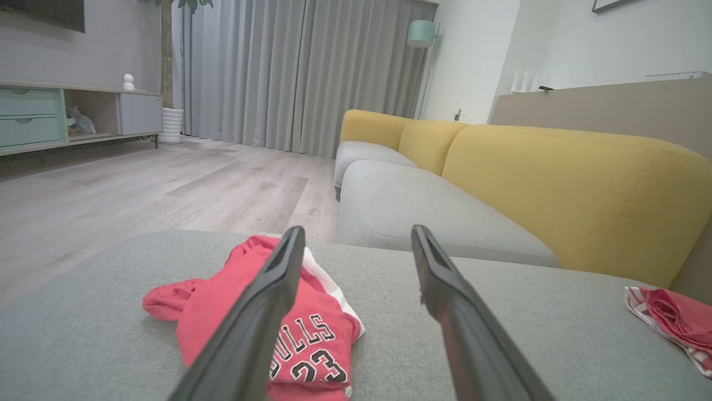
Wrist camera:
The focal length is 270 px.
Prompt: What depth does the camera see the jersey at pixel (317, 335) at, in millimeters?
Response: 217 millimetres

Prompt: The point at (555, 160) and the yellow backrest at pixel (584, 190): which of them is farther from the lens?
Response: the point at (555, 160)

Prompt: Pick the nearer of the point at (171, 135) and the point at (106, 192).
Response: the point at (106, 192)

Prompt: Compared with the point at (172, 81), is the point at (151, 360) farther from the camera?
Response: no

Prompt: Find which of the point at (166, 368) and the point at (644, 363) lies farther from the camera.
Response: the point at (644, 363)

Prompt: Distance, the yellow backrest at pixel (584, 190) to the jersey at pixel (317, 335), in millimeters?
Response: 833 millimetres

